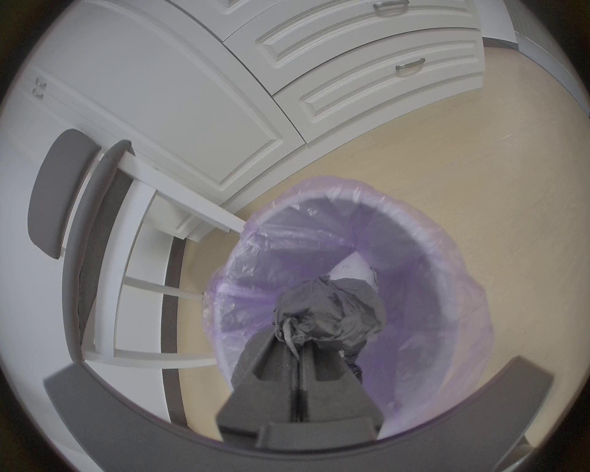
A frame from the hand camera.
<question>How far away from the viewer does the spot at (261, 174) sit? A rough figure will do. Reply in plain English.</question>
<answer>The camera's distance to the spot at (261, 174) comes out to 0.55 m.</answer>
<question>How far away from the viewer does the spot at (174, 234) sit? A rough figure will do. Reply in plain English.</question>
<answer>The camera's distance to the spot at (174, 234) comes out to 0.73 m.</answer>
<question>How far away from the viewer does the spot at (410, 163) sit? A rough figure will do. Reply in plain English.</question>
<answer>The camera's distance to the spot at (410, 163) comes out to 0.34 m.</answer>
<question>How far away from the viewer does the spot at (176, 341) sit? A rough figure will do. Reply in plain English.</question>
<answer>The camera's distance to the spot at (176, 341) comes out to 0.66 m.</answer>
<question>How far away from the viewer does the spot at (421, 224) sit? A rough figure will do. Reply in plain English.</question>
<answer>The camera's distance to the spot at (421, 224) comes out to 0.09 m.</answer>
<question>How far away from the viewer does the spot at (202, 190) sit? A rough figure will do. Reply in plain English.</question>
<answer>The camera's distance to the spot at (202, 190) comes out to 0.55 m.</answer>
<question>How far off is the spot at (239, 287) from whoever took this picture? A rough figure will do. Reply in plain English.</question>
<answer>The image puts the spot at (239, 287) at a depth of 0.19 m.</answer>
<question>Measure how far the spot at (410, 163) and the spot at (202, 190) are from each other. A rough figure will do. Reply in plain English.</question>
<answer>The 3D distance between the spot at (410, 163) and the spot at (202, 190) comes to 0.68 m.</answer>
